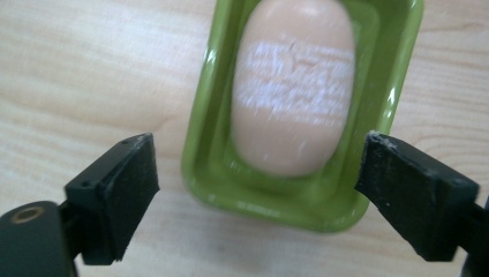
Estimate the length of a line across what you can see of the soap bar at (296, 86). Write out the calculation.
True size ≈ 5.2 cm
Opposite edges: (234, 82), (352, 91)
Size in pixels = sqrt((352 - 234)^2 + (91 - 82)^2) = 118 px
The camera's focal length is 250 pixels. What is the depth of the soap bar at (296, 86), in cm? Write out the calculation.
Depth = focal length * true size / size in pixels = 250 * 5.2 / 118 = 11.0 cm
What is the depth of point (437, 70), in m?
0.144
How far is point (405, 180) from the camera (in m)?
0.074
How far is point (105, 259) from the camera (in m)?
0.066
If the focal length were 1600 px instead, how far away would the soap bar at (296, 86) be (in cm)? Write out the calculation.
Depth = focal length * true size / size in pixels = 1600 * 5.2 / 118 = 70.5 cm
